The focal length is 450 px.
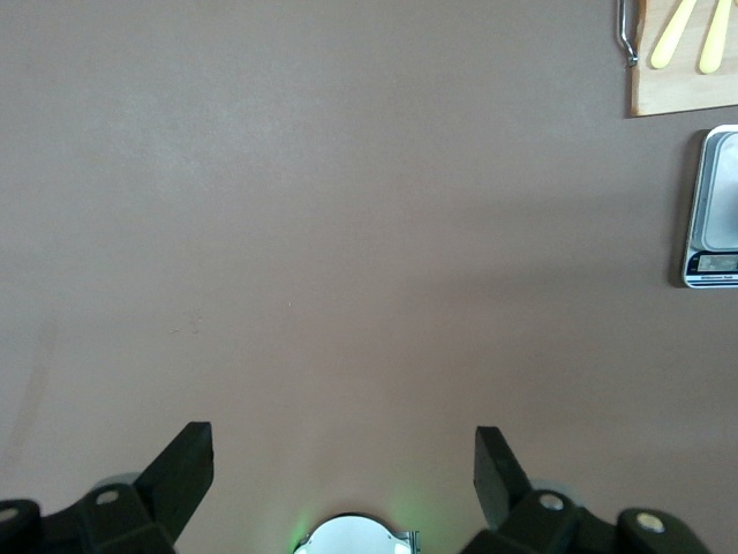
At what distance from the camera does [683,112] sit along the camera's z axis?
548mm

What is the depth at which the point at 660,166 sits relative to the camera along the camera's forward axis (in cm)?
56.7

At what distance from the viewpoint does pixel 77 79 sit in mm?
545

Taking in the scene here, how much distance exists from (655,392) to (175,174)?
0.74 m

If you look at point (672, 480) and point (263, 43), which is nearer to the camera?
point (263, 43)

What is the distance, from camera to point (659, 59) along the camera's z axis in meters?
0.52

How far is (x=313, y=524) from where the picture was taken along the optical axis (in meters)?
0.71

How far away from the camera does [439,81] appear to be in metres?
0.54

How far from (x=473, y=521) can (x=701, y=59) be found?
705 mm

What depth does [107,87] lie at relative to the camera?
547 mm

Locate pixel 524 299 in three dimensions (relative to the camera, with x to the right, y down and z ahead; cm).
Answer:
(20.9, 2.4, 61.5)

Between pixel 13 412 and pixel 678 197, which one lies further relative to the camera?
pixel 13 412

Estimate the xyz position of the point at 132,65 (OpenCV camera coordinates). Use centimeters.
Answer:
(-29.4, -26.4, 54.0)

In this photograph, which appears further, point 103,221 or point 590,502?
point 590,502

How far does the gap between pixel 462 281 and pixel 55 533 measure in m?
0.55

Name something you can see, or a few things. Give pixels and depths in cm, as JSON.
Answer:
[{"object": "scale", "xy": [715, 208], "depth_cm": 54.2}]

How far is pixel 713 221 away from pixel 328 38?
0.52 metres

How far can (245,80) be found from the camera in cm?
54.4
